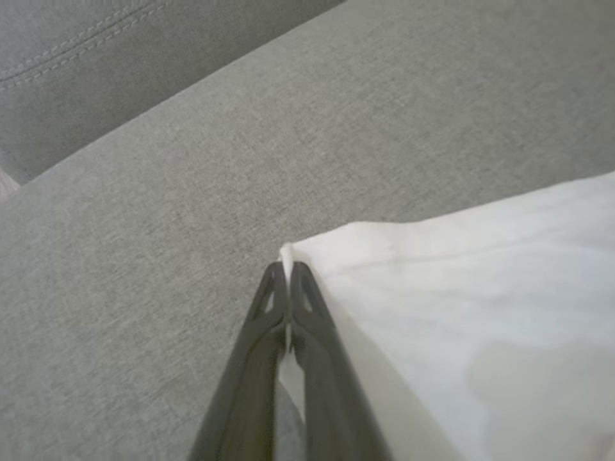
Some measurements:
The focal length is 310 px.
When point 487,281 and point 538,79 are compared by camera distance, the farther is point 538,79.
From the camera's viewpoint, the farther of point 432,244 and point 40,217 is point 40,217.
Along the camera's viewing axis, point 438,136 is 125 mm out.
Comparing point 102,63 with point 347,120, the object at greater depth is point 102,63.
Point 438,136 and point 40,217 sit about 173 mm from each other.
